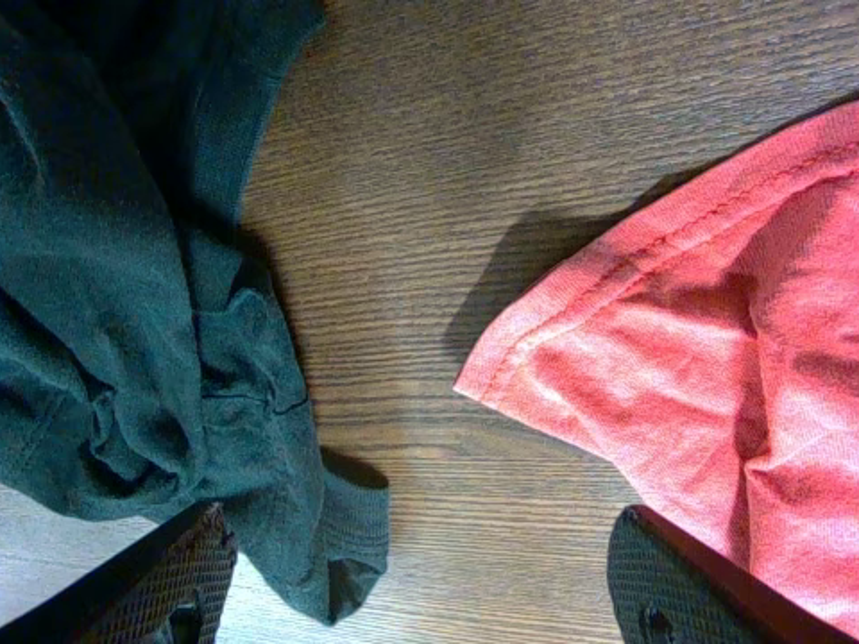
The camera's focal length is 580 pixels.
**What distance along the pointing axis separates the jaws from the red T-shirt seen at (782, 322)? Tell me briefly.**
The red T-shirt seen at (782, 322): 46 mm.

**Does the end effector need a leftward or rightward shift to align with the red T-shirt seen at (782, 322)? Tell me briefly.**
Right!

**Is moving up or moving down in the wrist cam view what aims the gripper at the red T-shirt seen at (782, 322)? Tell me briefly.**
Direction: up.

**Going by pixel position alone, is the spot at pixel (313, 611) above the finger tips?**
No.

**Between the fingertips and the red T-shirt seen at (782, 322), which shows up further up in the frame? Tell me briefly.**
The red T-shirt seen at (782, 322) is further up in the frame.

